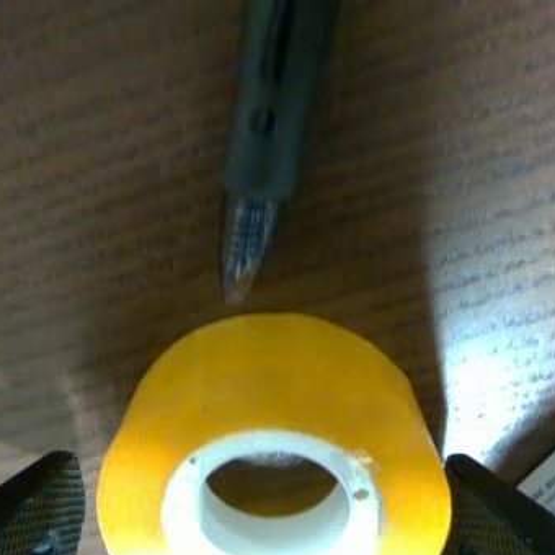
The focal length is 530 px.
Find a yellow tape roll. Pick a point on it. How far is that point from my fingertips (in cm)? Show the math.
Where the fingertips would meet: at (250, 481), depth ≈ 9.5 cm
Yellow tape roll: at (268, 410), depth ≈ 7.0 cm
Forward = object depth - fingertip depth = 7.0 - 9.5 = -2.5 cm
Right of the fingertips ≈ 0.3 cm
Down from the fingertips ≈ -1.8 cm
Straight-line distance = sqrt(forward^2 + right^2 + down^2) = sqrt((-2.5)^2 + 0.3^2 + (-1.8)^2) = 3.1 cm
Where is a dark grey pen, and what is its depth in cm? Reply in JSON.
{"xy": [268, 98], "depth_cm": 6.7}
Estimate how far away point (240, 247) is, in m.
0.08
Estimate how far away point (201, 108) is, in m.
0.08
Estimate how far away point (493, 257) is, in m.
0.08
